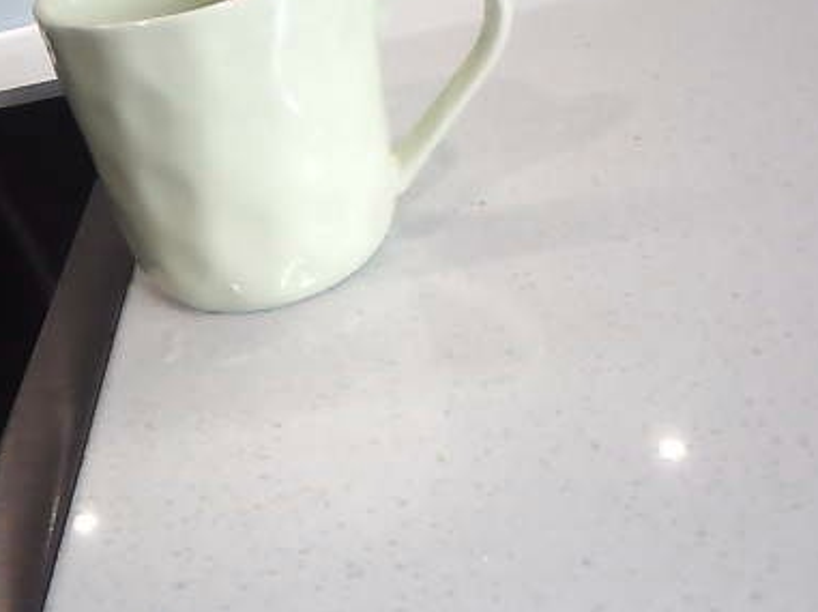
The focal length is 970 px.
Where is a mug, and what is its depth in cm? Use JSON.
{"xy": [213, 44], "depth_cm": 23.5}
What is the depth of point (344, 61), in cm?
25.4
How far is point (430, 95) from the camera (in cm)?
38.0
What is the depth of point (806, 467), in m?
0.197
